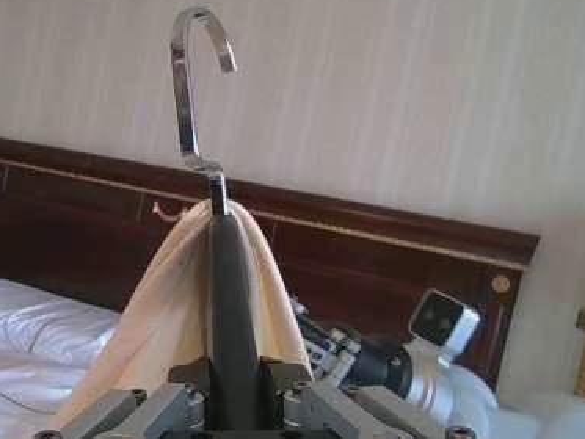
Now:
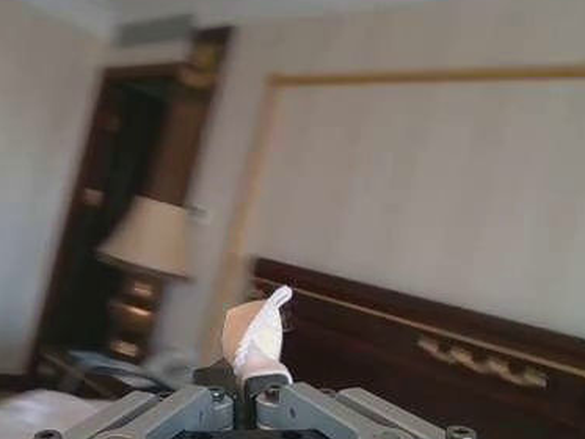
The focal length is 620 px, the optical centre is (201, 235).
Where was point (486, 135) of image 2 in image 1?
[203, 4]
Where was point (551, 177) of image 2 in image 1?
[257, 45]
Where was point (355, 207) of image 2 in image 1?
[83, 79]
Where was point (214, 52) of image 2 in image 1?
out of view
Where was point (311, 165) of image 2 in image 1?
[36, 35]
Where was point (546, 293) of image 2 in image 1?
[254, 152]
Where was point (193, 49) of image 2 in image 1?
out of view
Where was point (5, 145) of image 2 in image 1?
out of view
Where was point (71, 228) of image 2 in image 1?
out of view
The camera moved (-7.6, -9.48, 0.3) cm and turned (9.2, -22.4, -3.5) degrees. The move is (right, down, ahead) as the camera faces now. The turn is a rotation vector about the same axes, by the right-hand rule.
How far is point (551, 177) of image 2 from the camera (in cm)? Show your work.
In image 1: (257, 45)
Lens distortion: small
With the camera's turn undone = (257, 45) rotated by (-9.2, 22.4, 3.5) degrees = (528, 146)
Disparity in y = 146 - 177 = -31 px
Pixels from centre = 146 - 235 = -89 px
Depth = (focal length * move down - pixels from centre * move ahead) / disparity = (620 * (-9.48) - (-89) * 0.3) / (-31) = (-5877.6 - (-26.7)) / (-31) = -5850.9 / (-31) = 188.7 cm
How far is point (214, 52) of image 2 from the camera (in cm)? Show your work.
In image 1: out of view, so can't triangulate
Depth by eye ~ 310.3 cm
